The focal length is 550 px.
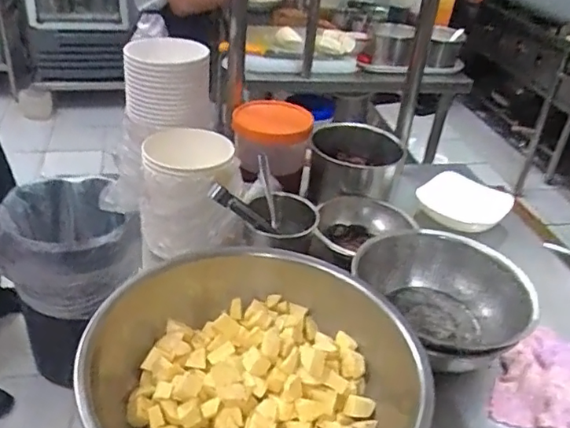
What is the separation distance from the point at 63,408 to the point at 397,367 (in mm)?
1324

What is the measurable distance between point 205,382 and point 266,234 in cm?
26.9

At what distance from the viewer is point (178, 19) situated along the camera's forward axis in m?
1.987

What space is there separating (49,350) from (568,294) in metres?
1.423

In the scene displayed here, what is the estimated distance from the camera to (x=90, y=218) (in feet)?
5.765

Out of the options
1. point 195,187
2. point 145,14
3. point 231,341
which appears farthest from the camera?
point 145,14

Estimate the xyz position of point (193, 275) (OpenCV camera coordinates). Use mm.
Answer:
(-123, 83, 741)

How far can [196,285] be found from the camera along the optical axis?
0.739 metres

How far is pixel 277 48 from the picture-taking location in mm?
1862

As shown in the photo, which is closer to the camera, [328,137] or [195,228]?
[195,228]

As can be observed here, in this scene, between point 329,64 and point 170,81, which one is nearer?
point 170,81

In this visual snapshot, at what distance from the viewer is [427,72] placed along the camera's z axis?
1732 mm

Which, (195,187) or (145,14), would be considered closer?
(195,187)

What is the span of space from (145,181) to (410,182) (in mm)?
600

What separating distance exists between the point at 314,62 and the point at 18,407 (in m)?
1.423

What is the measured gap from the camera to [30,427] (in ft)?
5.187

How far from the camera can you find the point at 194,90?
95.6 cm

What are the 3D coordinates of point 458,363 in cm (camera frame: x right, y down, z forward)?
(21.4, 18.4, 69.6)

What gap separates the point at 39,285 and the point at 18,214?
11.08 inches

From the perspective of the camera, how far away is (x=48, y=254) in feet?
4.568

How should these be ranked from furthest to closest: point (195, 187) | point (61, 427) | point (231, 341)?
point (61, 427), point (195, 187), point (231, 341)

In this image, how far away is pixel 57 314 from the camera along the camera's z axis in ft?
5.008

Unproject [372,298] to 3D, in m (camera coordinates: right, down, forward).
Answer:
(0.104, 0.101, 0.671)
